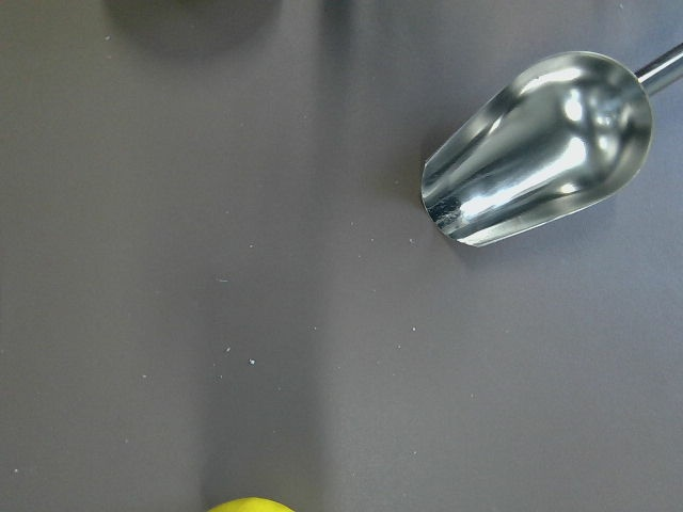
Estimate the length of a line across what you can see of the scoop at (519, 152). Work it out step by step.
True size ≈ 15.2 cm
Edge pixels: (421, 195), (648, 98)
Size in the image = √((648 − 421)² + (195 − 98)²) = 247 px
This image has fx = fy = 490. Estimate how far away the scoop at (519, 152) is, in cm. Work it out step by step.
Depth = focal length × true size ÷ size in the image = 490 × 15.2 ÷ 247 = 30.2 cm
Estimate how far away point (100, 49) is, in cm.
36.3
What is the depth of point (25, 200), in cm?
36.3
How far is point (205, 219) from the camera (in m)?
0.356
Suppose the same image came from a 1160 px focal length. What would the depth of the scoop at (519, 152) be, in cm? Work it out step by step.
Depth = focal length × true size ÷ size in the image = 1160 × 15.2 ÷ 247 = 71.4 cm
